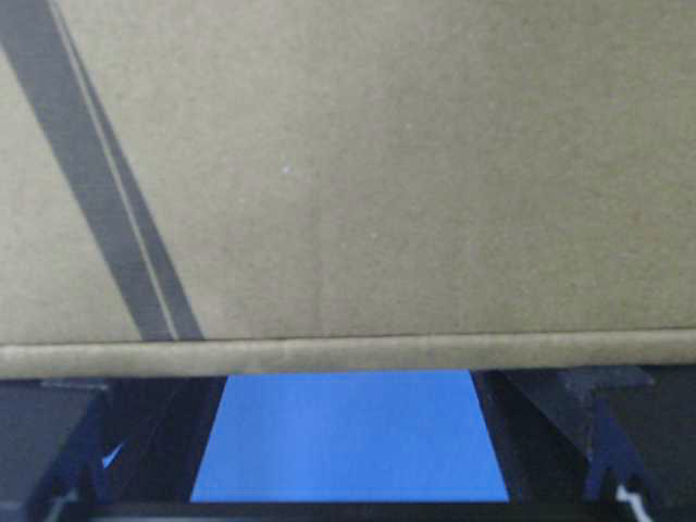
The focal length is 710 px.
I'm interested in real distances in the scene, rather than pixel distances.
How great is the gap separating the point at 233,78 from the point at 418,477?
0.739 feet

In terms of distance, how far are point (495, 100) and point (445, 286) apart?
23mm

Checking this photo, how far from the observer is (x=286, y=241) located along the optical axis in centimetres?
8.0

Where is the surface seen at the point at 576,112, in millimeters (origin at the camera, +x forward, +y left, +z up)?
(73, -24, 17)

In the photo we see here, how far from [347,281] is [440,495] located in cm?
20.7

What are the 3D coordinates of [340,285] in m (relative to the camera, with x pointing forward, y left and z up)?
(0.083, 0.000, -0.002)

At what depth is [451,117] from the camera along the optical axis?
7.3 centimetres

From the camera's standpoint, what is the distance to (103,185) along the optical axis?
77 mm

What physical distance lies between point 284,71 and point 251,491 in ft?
0.76

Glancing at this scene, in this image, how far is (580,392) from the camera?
0.09 metres

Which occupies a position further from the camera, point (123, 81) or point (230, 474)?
point (230, 474)

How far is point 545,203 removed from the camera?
0.08 meters

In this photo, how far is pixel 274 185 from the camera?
0.08m

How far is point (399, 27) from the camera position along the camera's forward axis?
6.9 centimetres

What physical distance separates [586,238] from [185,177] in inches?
1.79

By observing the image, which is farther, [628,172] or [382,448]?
[382,448]

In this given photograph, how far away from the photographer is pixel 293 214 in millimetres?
79

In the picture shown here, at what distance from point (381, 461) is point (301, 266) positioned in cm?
20.4

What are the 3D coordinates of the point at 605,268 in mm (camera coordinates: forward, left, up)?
(83, -31, 0)

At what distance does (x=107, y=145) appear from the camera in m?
0.07

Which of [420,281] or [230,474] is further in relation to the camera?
[230,474]
